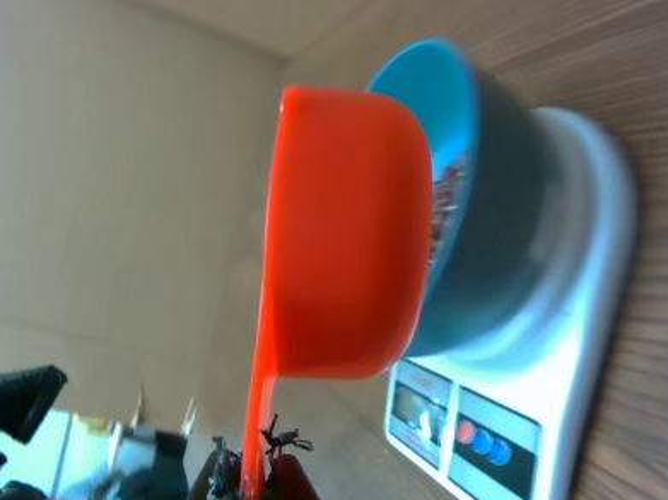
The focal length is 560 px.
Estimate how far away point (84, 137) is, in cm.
97.3
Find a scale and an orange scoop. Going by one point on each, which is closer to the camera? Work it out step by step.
Scale: pixel (487, 400), depth ≈ 29.4 cm
Orange scoop: pixel (351, 171), depth ≈ 9.8 cm
Depths: 9.8 < 29.4
Closer: orange scoop
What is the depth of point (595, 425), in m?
0.25
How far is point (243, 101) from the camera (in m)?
1.02
